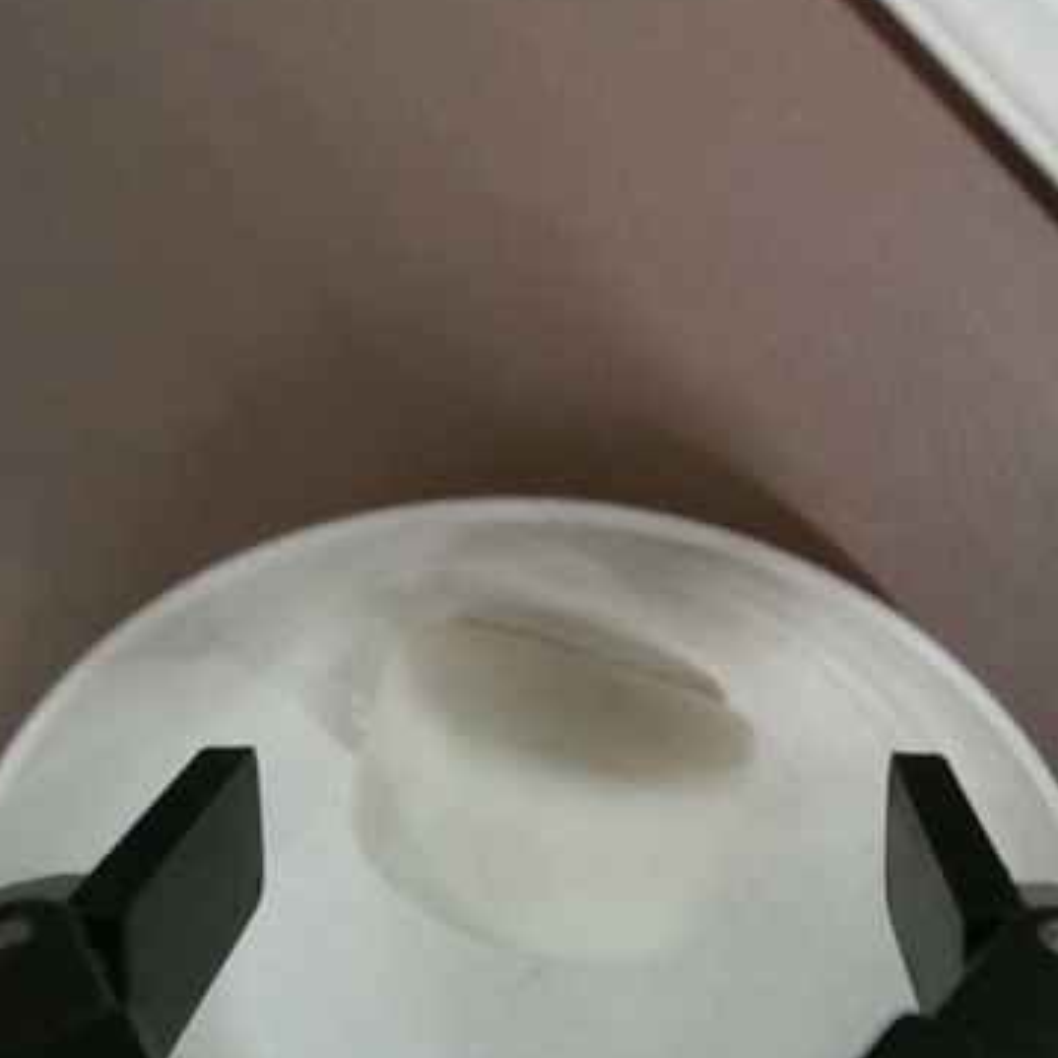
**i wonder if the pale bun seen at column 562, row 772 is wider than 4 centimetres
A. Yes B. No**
A

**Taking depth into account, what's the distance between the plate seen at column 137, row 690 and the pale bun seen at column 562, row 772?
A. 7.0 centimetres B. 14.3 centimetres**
A

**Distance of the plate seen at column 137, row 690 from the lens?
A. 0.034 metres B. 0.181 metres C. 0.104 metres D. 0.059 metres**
B

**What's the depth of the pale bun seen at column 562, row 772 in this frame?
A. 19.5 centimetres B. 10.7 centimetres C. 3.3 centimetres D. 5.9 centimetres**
A

